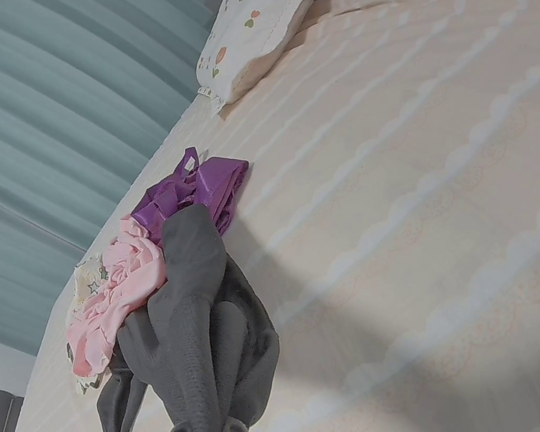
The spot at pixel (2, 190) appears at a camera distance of 48 inches.
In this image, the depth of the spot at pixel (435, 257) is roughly 6 inches.
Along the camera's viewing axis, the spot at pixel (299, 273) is 9 inches out.
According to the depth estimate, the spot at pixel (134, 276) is 13 inches from the camera.
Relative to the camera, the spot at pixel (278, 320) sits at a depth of 8 inches.
